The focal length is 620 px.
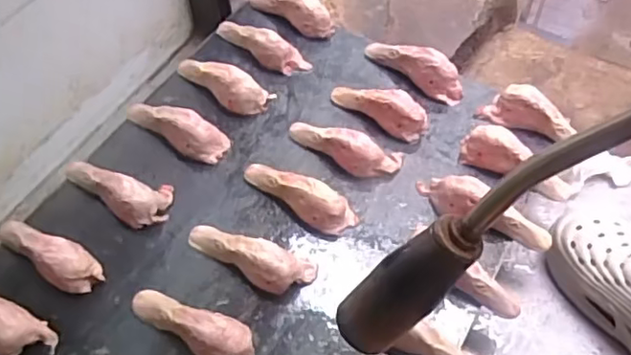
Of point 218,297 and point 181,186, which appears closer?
point 218,297

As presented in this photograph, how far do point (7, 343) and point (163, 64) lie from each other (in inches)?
18.56

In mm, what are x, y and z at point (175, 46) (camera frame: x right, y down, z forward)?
(-208, -196, 937)

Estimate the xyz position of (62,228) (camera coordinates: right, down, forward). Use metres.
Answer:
(-0.280, 0.056, 0.701)

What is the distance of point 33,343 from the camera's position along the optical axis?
618 mm

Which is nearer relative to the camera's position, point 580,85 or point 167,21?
point 167,21

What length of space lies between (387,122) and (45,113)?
0.43 meters

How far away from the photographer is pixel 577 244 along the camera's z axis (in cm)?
67.7

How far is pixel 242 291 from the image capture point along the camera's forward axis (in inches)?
25.57

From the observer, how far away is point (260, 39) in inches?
32.20

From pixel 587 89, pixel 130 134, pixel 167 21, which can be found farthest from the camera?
pixel 587 89

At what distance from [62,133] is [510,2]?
0.80m

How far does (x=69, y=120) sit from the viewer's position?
0.84 metres

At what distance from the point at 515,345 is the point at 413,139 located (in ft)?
0.89

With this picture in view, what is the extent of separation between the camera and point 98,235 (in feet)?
2.30

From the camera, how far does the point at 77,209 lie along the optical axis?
0.72m

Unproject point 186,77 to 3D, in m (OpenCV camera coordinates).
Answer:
(-0.171, -0.133, 0.830)

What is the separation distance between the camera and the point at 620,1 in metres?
1.75

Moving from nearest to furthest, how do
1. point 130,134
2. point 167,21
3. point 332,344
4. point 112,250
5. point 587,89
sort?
point 332,344 → point 112,250 → point 130,134 → point 167,21 → point 587,89

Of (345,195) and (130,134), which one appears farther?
(130,134)

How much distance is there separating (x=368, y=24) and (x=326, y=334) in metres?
0.65

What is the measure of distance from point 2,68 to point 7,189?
0.502 feet

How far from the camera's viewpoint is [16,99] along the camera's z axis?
2.474 ft
